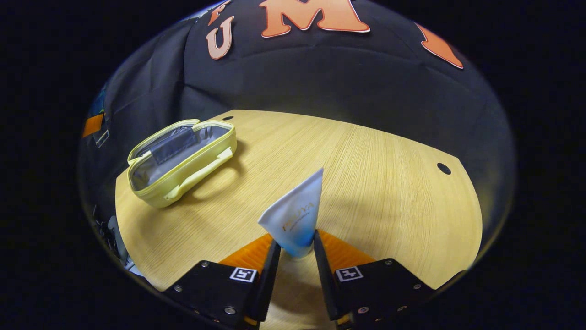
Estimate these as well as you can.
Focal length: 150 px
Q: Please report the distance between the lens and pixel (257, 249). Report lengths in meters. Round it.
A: Approx. 0.10 m
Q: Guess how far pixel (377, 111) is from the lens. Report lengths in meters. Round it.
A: Approx. 0.38 m
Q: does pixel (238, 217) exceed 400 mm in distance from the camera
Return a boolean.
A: False
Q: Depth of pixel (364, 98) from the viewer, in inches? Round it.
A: Approx. 15 in
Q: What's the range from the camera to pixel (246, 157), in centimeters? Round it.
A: Approx. 34 cm
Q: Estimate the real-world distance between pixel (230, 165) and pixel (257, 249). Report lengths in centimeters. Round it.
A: Approx. 26 cm
